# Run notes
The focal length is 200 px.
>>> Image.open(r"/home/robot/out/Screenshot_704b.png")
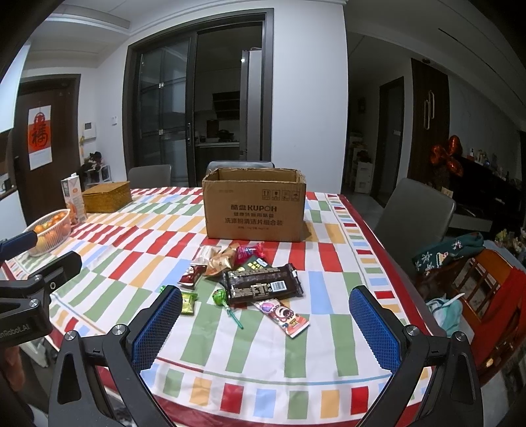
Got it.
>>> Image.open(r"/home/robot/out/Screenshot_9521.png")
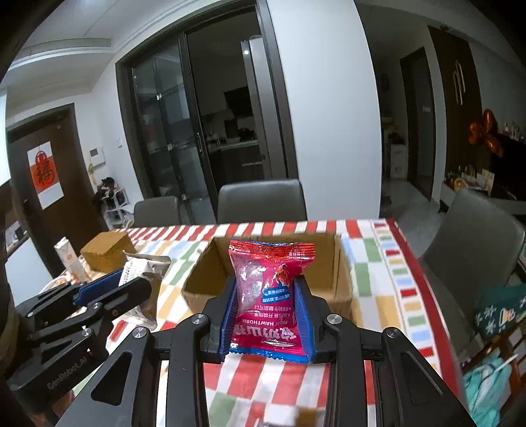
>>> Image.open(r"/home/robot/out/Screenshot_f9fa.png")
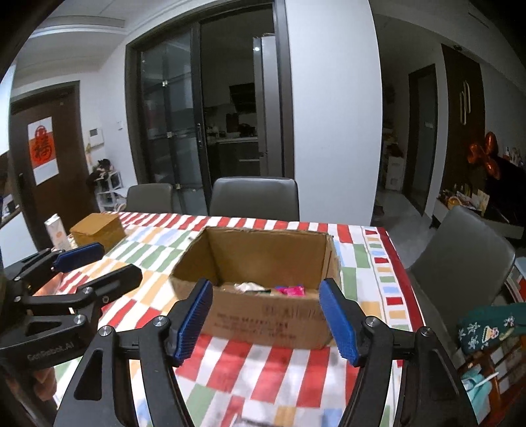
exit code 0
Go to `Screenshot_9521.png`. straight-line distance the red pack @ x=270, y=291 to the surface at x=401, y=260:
47 centimeters
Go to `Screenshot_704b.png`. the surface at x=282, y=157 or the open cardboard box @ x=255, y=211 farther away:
the surface at x=282, y=157
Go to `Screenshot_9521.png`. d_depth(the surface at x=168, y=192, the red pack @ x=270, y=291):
176 centimeters
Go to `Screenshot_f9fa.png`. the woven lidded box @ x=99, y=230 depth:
53 centimeters
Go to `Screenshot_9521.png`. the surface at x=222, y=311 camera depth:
8 centimeters
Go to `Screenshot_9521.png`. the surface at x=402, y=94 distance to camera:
217 centimeters
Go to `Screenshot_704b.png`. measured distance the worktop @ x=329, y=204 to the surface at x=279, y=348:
61 centimeters
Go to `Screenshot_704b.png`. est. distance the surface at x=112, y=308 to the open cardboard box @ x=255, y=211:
36 centimeters
